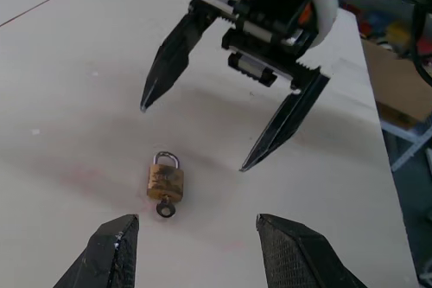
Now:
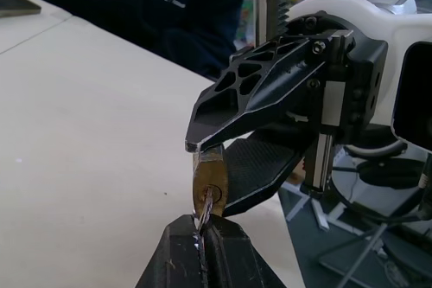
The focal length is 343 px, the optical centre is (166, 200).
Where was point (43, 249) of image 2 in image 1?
[136, 125]
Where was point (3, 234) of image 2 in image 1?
[103, 112]
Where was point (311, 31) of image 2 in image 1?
out of view
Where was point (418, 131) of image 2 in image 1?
out of view
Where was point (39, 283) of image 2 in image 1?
[132, 148]
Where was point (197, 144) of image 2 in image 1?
moved
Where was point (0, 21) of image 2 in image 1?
out of view
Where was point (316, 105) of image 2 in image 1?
out of view
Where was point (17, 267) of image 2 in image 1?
[114, 136]
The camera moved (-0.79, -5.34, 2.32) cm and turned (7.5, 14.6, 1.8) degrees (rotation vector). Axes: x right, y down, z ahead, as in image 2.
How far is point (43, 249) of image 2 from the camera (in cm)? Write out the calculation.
Match in image 1: (136, 125)
Lens distortion: small
With the camera's turn undone = (136, 125) rotated by (-7.5, -14.6, -1.8) degrees = (44, 171)
Parallax in y = 171 - 249 = -78 px
Pixels from centre = 171 - 200 = -29 px
Depth = (focal length * move down - pixels from centre * move ahead) / parallax = (343 * (-5.34) - (-29) * 2.32) / (-78) = (-1831.62 - (-67.28)) / (-78) = -1764.34 / (-78) = 22.6 cm
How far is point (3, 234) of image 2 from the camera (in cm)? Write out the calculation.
Match in image 1: (103, 112)
Lens distortion: small
With the camera's turn undone = (103, 112) rotated by (-7.5, -14.6, -1.8) degrees = (7, 157)
Parallax in y = 157 - 234 = -77 px
Pixels from centre = 157 - 200 = -43 px
Depth = (focal length * move down - pixels from centre * move ahead) / parallax = (343 * (-5.34) - (-43) * 2.32) / (-77) = (-1831.62 - (-99.76)) / (-77) = -1731.86 / (-77) = 22.5 cm
